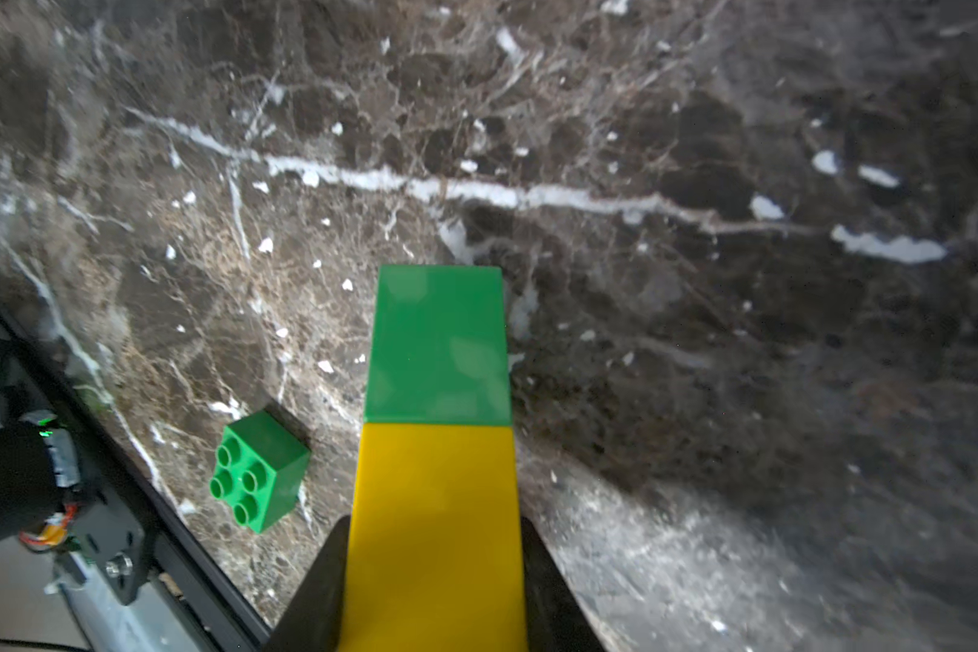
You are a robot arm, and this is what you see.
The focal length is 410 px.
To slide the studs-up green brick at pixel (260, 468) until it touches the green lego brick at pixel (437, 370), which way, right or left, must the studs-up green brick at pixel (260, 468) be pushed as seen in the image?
right
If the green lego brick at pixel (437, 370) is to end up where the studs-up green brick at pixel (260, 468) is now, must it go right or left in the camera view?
left
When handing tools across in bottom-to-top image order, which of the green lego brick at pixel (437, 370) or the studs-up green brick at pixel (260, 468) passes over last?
the green lego brick
